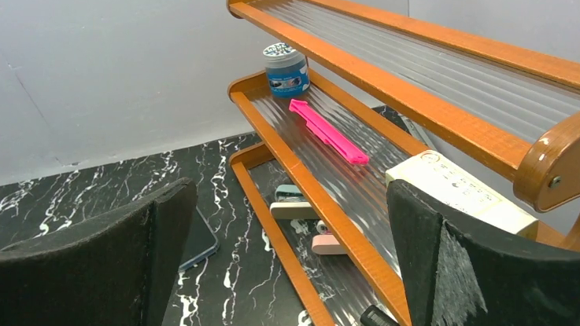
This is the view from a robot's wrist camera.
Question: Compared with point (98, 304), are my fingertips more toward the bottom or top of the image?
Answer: The fingertips are nearer the top of the image than point (98, 304).

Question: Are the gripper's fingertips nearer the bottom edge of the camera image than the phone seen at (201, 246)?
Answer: No.

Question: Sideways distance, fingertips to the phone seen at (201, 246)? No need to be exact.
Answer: Centering the tool tip on the phone seen at (201, 246) calls for a sideways translation of 15 centimeters left.

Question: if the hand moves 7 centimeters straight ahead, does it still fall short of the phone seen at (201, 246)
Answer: Yes.

